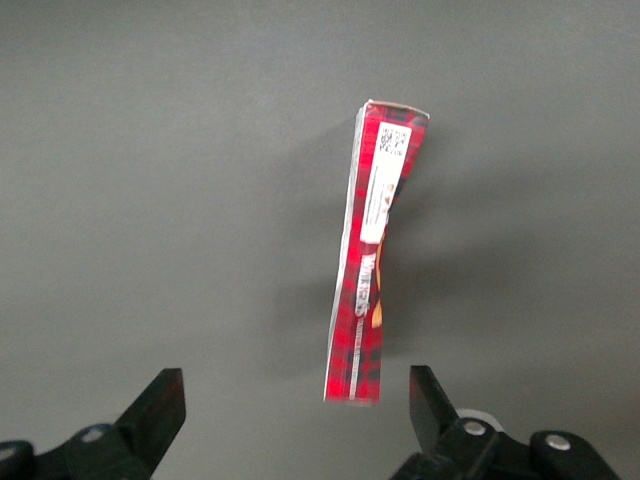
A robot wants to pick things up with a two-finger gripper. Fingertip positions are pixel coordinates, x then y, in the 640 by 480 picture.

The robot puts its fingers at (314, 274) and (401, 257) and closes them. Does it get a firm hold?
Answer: Yes

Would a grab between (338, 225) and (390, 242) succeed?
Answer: Yes

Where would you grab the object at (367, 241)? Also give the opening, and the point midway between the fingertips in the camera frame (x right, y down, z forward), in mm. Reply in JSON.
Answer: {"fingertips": [[326, 256], [394, 265]], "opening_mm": 49, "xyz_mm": [27, 11, 278]}

